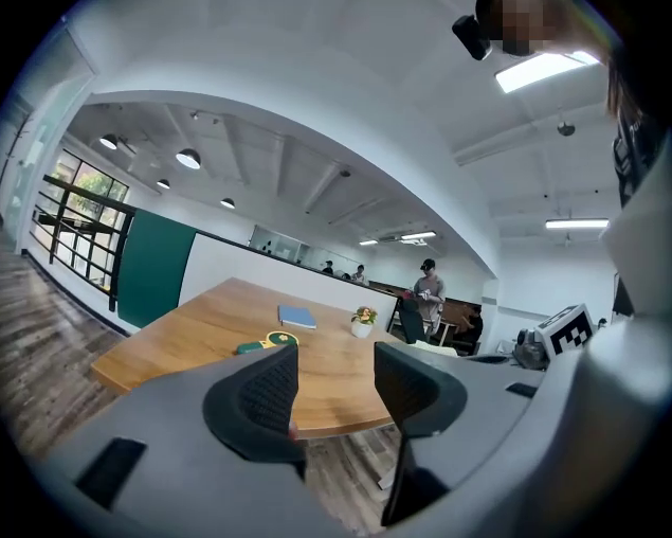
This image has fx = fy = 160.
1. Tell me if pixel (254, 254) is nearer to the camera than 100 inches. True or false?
true
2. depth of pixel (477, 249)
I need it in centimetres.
251.2 centimetres
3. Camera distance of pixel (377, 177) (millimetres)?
1667 millimetres
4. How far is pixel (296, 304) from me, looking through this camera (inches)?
37.4 inches
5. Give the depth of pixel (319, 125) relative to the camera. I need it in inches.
49.0 inches
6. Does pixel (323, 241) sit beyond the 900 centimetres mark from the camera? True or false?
false
